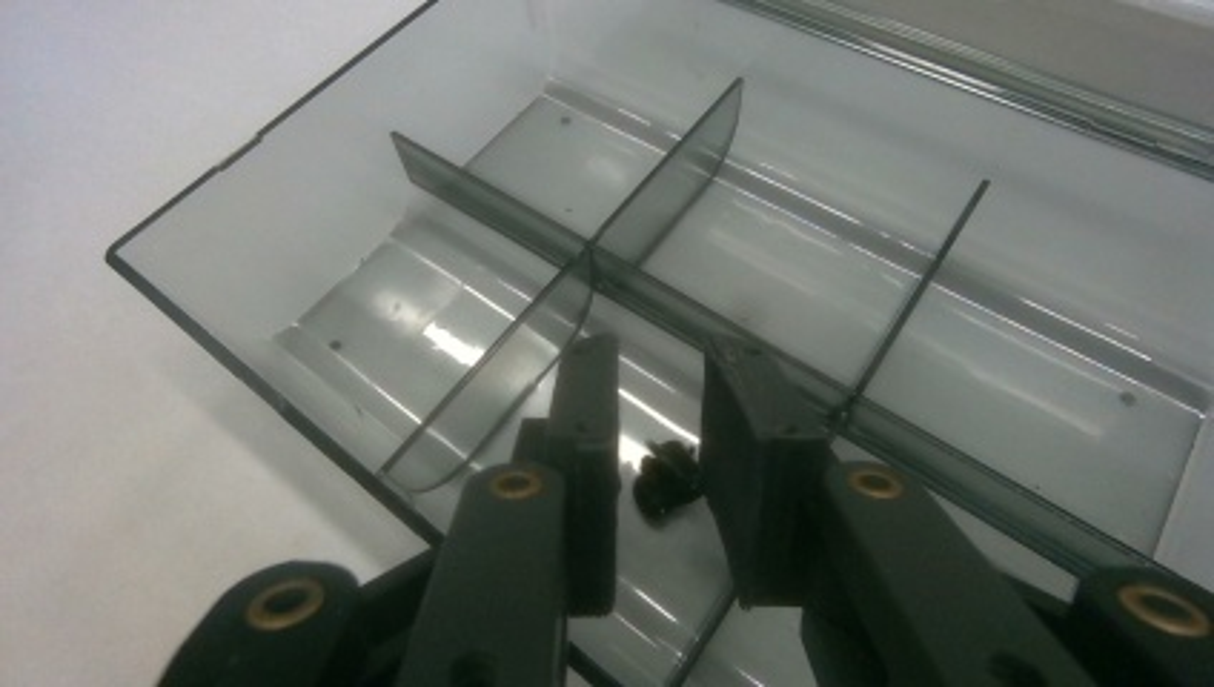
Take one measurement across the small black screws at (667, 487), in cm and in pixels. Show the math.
Physical size ≈ 1.6 cm
Edge pixels: (667, 442), (667, 522)
Size in pixels = 522 − 442 = 80 px
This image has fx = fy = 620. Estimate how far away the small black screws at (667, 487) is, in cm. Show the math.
Depth = focal length × physical size ÷ size in pixels = 620 × 1.6 ÷ 80 = 12.4 cm
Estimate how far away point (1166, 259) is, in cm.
14.3
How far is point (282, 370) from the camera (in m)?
0.150
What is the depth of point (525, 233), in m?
0.146
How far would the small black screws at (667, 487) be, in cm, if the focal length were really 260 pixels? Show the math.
Depth = focal length × physical size ÷ size in pixels = 260 × 1.6 ÷ 80 = 5.2 cm
